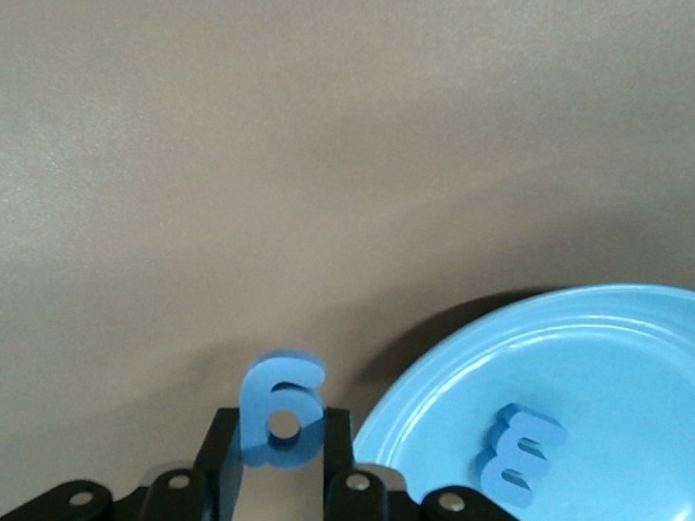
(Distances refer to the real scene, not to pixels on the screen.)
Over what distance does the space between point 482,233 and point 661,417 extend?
0.101 metres

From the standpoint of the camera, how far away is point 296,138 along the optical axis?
195 millimetres

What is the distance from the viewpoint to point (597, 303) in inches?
7.65

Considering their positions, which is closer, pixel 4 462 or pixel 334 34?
pixel 334 34

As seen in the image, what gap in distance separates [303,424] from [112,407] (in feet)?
0.328

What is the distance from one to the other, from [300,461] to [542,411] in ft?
0.351

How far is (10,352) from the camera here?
20.3cm

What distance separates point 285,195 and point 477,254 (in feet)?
0.245

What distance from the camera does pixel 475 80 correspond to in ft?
0.641

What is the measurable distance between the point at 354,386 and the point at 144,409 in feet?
0.272

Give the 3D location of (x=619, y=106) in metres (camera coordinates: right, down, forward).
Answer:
(0.098, -0.056, 0.201)

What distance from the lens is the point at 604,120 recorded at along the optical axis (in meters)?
0.201

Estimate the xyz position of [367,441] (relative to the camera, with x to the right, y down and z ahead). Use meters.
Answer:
(0.007, 0.064, 0.193)

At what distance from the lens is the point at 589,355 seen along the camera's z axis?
210 millimetres

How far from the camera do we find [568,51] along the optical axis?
196 mm

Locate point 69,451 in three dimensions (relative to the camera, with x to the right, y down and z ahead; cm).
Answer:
(-11.1, 7.6, 21.2)

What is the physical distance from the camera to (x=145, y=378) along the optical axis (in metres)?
0.209

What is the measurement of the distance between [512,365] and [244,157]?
12.6 centimetres

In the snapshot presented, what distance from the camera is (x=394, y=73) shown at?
193mm
